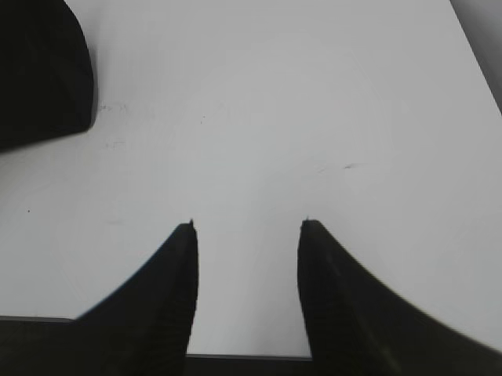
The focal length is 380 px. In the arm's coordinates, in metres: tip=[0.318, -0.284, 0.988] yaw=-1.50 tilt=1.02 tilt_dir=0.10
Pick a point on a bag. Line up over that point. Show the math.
Bag: at (45, 68)
Going straight down, the gripper lands at: (259, 360)
Offset right in the picture ≈ -0.187 m
Offset up in the picture ≈ 0.235 m
Picture right, in the arm's axes = (cos(yaw), sin(yaw)) = (cos(-1.50), sin(-1.50)) = (0.071, -0.997)
Picture up, in the arm's axes = (-sin(yaw), cos(yaw)) = (0.997, 0.071)
Move = offset right × picture right + offset up × picture up = -0.187 × (0.071, -0.997) + 0.235 × (0.997, 0.071) = (0.221, 0.203) m
Target = tip + move = (0.318, -0.284) + (0.221, 0.203) = (0.539, -0.081) m
Distance to move = √(0.221² + 0.203²) = 0.300 m
Already lined up (within 0.02 m)? 0.300 ≥ 0.02, so no
